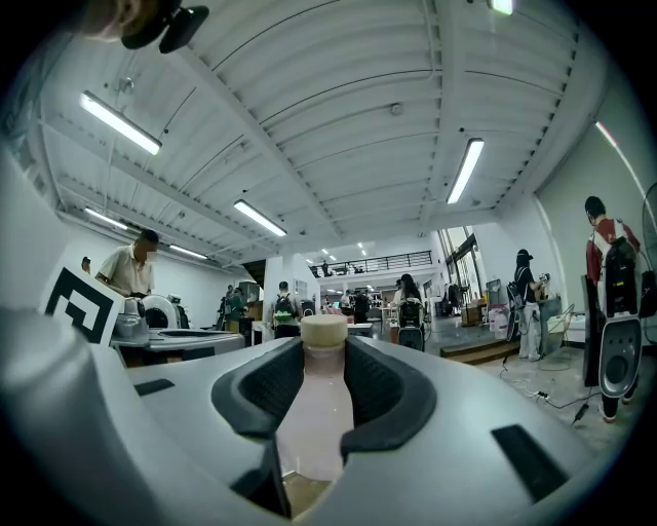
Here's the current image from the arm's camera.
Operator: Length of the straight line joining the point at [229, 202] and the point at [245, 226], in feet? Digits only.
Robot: 2.8
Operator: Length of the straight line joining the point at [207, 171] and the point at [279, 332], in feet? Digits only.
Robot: 9.6
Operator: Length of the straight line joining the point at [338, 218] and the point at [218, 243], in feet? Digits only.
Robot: 11.7
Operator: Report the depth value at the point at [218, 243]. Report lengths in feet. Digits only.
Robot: 13.1
